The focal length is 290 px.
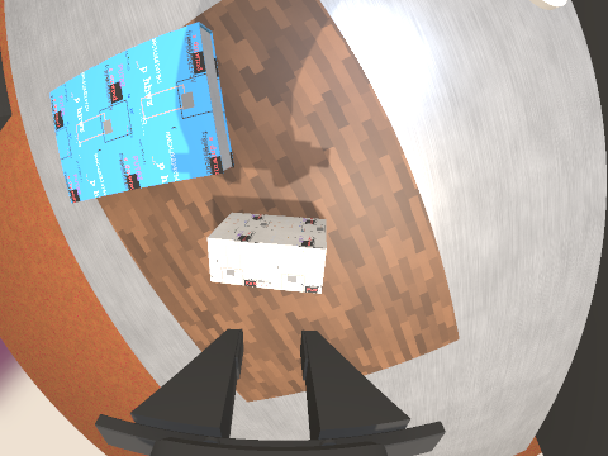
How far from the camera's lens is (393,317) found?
0.32m

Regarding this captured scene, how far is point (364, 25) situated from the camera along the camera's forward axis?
0.711 feet

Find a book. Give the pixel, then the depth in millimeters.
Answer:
(143, 117), 224 millimeters

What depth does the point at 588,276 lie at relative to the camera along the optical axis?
0.945ft

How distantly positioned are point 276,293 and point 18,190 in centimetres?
216.1

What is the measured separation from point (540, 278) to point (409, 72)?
310mm

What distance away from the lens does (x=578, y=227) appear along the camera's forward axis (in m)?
0.27

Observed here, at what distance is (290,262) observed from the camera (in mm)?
225

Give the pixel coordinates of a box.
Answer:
(269, 252)

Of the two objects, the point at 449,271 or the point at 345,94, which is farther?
the point at 449,271

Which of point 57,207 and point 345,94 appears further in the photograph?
point 57,207

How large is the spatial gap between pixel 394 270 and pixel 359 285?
4.3cm

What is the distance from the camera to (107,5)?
206mm

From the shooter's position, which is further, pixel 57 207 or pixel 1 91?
pixel 1 91

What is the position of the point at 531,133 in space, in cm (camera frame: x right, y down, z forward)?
(25.3, -10.1, 23.6)

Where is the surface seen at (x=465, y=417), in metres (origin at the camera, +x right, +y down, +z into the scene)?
(0.315, 0.351, 0.400)

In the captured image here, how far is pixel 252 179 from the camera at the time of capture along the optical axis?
0.28m

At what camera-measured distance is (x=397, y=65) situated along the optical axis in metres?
0.23

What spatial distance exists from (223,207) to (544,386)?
67.5cm
